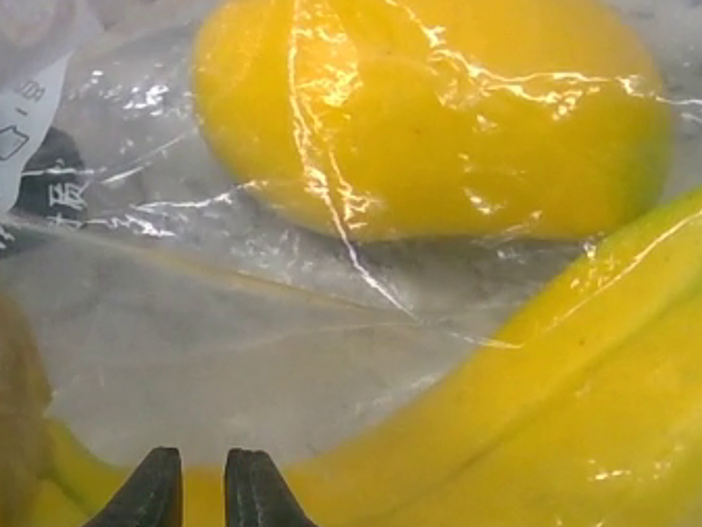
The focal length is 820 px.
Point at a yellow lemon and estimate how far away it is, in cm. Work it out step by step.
Pixel: (436, 88)
Endpoints: (192, 101), (663, 97)
Apparent size = sqrt((663 - 192)^2 + (101 - 97)^2) = 471 px
Actual size: about 10.7 cm
Distance from the camera = focal length * actual size / apparent size = 820 * 10.7 / 471 = 18.6 cm
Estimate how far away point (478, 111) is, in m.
0.170
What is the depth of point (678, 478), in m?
0.149
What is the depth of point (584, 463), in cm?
15.5
